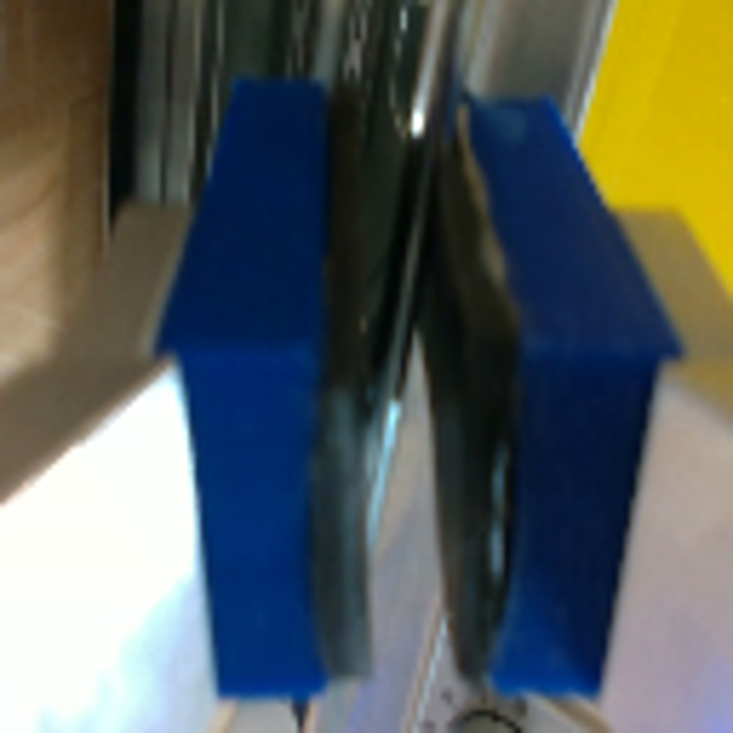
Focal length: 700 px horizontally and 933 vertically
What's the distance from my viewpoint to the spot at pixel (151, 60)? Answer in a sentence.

The camera depth at the spot at pixel (151, 60) is 223 millimeters.

